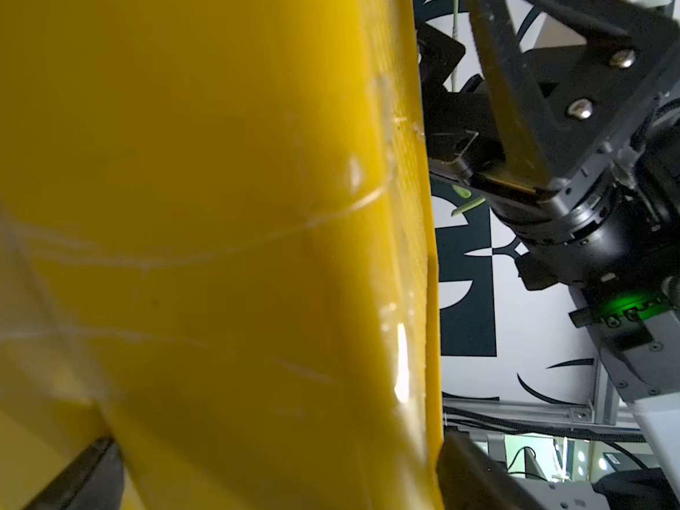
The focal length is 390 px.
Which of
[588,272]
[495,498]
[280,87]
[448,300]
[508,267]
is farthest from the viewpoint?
[448,300]

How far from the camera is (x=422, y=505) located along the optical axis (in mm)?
88

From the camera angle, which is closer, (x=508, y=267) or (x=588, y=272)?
(x=588, y=272)

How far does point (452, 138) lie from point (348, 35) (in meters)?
0.17

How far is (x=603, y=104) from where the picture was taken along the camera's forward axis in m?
0.14

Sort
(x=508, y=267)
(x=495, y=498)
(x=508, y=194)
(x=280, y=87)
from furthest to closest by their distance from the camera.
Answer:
(x=508, y=267), (x=508, y=194), (x=495, y=498), (x=280, y=87)

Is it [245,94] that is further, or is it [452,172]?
[452,172]

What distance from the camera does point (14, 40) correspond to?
0.143ft

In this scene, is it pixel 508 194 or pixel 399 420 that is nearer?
pixel 399 420

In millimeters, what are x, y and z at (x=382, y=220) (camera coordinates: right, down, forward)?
(6, -5, 62)

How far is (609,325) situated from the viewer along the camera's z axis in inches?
10.01

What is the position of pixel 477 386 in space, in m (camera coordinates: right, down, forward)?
(0.255, 0.235, 0.817)

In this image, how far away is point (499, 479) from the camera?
3.17 inches

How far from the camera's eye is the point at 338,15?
0.04 m

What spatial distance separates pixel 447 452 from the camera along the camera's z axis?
3.67 inches

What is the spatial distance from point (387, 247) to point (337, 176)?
17 mm

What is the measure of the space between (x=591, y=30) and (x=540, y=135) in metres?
0.04

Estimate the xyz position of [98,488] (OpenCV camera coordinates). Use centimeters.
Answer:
(-5.6, 5.1, 8.4)

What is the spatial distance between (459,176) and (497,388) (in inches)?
27.64

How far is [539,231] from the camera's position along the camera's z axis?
228mm

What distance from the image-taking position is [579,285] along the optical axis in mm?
262

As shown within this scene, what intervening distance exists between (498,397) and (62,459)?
840 millimetres

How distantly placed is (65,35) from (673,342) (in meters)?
0.31
